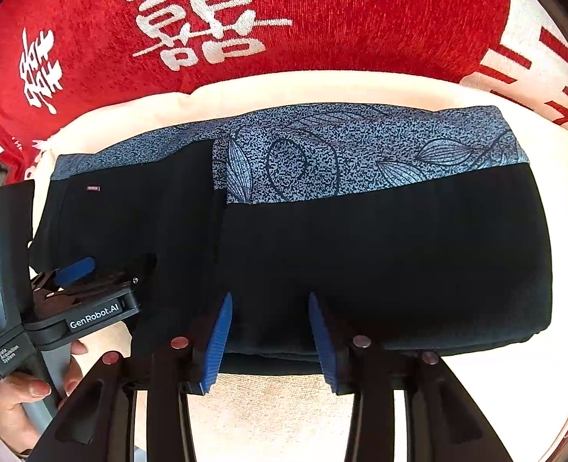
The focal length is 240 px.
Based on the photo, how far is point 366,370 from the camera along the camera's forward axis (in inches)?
2.44

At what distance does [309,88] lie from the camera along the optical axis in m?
0.198

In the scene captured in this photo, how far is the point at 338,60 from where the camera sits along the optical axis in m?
0.182

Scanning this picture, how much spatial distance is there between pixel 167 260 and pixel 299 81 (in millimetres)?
202

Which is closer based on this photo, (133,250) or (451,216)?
(451,216)

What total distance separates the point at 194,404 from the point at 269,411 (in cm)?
6.5

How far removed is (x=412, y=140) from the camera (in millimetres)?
124

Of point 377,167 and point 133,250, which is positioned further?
point 133,250

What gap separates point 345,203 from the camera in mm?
130

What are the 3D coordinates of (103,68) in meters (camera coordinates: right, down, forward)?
(-0.245, -0.229, 0.200)

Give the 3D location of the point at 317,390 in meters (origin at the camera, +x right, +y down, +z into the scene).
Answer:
(0.024, 0.107, 0.134)

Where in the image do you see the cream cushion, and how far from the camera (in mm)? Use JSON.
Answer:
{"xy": [275, 407], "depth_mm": 134}

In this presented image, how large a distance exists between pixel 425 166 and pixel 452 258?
0.056m

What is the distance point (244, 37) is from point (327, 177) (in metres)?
0.171

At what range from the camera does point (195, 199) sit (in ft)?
0.535

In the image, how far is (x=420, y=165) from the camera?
0.122 m

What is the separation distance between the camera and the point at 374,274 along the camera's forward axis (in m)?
0.113
